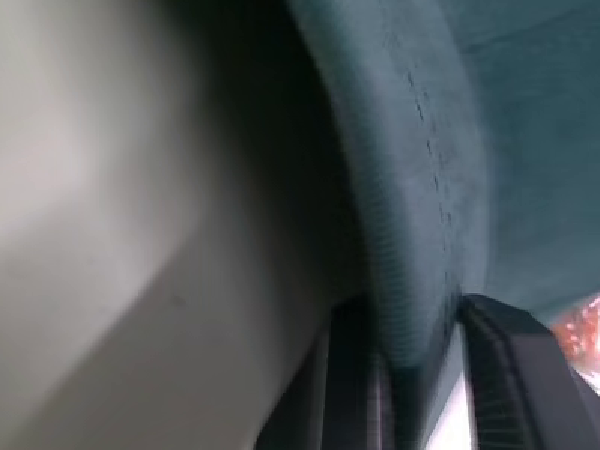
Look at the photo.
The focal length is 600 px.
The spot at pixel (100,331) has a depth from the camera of 0.080 metres.
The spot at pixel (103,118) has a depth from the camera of 0.089 metres.
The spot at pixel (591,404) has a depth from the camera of 0.066 metres.
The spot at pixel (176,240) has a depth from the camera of 0.093 metres.
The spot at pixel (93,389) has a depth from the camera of 0.077 metres.
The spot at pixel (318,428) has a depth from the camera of 0.063 metres.
